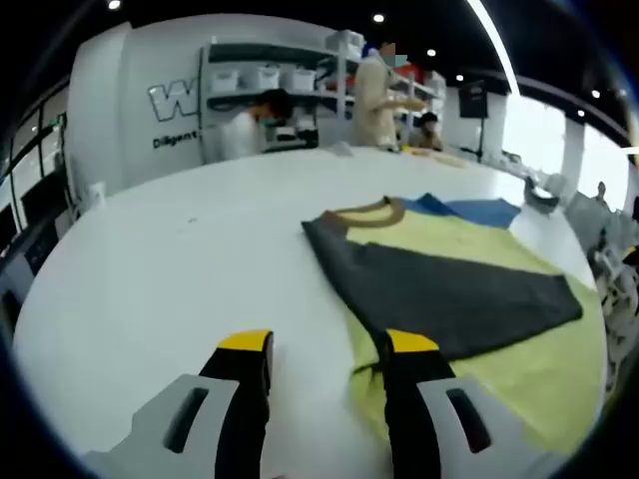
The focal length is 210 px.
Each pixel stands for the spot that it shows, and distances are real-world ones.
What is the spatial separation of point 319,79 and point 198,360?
313.6cm

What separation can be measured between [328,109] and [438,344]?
3.089m

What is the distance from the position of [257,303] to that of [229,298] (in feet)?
0.088

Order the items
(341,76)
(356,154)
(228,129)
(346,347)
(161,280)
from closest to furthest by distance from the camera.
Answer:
(346,347)
(161,280)
(356,154)
(228,129)
(341,76)

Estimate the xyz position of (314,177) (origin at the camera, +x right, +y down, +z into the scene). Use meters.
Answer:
(-0.027, -0.153, 0.505)

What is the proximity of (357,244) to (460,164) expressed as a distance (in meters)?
1.172

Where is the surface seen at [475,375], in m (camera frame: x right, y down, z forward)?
(0.102, 0.092, 0.094)

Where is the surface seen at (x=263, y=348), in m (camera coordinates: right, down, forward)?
(-0.029, 0.051, 0.087)

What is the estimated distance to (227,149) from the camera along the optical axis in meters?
1.133

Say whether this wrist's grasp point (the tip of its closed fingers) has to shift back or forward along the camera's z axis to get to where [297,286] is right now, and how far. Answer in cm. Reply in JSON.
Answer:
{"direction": "forward", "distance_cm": 5.7}

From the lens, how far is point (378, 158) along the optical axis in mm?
829

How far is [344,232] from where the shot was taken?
0.259m

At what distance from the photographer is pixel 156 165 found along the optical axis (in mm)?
1679

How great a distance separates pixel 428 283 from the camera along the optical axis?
0.570 ft

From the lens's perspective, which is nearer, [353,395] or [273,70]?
[353,395]

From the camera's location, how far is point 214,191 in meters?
0.422

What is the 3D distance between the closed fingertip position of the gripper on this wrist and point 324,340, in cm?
2.2

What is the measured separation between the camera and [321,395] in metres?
0.100

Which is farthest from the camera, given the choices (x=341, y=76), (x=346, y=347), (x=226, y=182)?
(x=341, y=76)

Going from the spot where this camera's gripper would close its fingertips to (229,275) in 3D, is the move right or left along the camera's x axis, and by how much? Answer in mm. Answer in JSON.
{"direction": "left", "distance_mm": 90}

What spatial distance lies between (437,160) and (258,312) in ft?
3.859

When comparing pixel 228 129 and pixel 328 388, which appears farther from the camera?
pixel 228 129

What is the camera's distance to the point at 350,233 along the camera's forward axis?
26.0 centimetres

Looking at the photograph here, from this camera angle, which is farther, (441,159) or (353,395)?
(441,159)

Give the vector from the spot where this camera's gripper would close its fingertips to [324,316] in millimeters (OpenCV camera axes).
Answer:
(3, 8, 29)

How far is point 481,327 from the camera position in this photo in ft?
0.410

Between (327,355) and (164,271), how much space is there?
0.639ft
